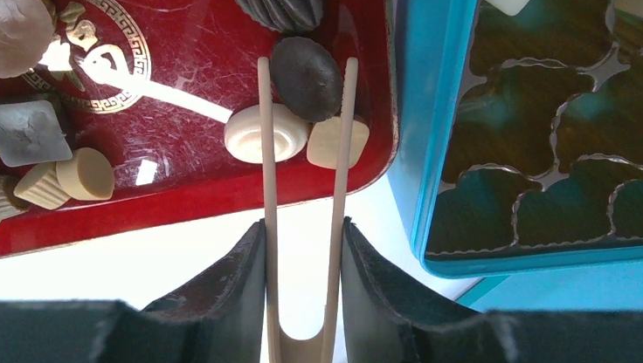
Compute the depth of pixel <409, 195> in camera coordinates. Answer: Estimated at 15.2 centimeters.
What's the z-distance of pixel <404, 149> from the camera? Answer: 15.3 centimeters, roughly.
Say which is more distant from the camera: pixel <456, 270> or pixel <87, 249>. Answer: Pixel <87, 249> sits farther back.
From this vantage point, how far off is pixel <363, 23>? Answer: Approximately 13.9 centimeters.
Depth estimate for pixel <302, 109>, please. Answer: Close to 14.8 centimeters.
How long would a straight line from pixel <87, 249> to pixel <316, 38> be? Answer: About 18.7 centimeters.
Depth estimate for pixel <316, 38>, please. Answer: 14.7 centimeters.
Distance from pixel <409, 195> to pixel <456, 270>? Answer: They're about 4.3 centimeters apart.
